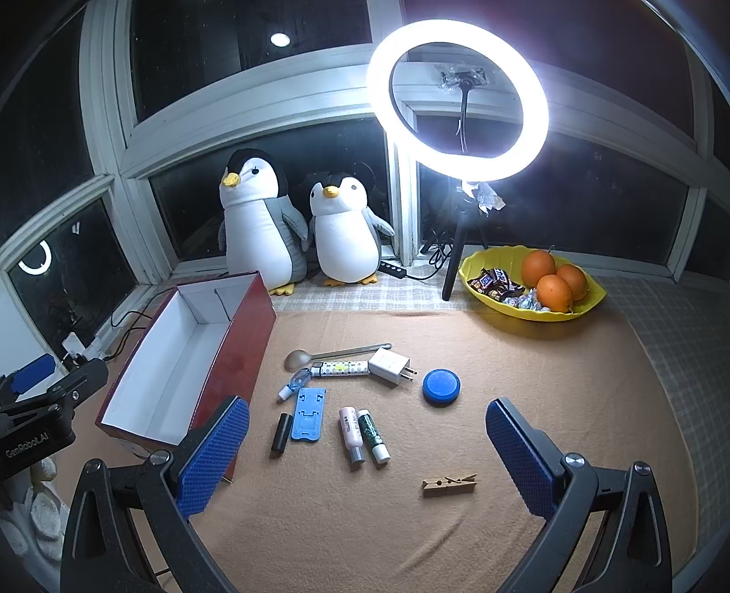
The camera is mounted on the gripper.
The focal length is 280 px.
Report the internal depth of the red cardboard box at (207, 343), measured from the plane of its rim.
~4.1 inches

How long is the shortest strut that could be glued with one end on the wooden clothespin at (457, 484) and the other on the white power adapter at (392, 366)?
~5.5 inches

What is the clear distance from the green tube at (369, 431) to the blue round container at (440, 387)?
~3.0 inches

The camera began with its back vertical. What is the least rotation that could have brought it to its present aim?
~37 degrees

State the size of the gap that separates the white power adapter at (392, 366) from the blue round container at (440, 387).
~0.7 inches

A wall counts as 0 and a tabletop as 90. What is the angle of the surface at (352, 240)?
~16 degrees

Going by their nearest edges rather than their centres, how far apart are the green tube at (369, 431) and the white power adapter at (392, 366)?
~2.3 inches

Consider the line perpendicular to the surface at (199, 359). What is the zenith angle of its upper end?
~1 degree

